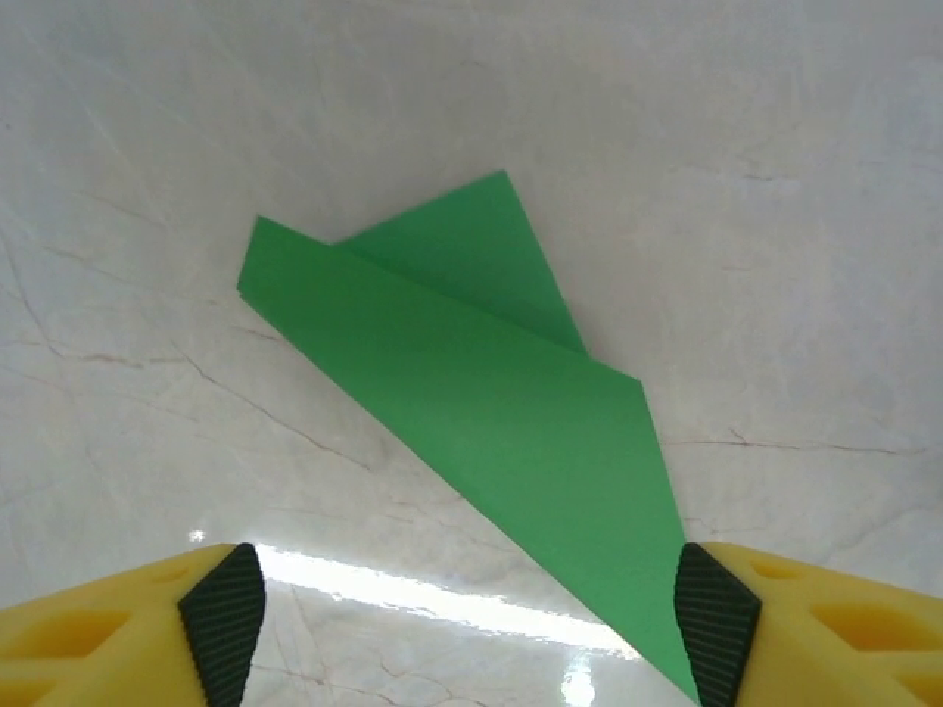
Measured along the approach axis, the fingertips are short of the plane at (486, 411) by 68 mm.
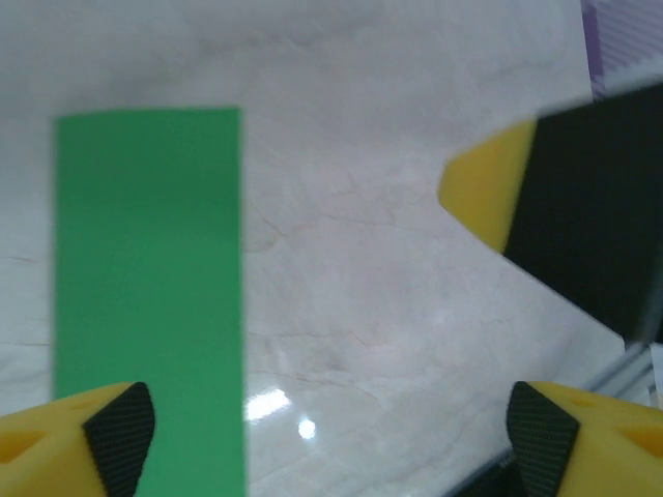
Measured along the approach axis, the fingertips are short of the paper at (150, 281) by 126 mm.
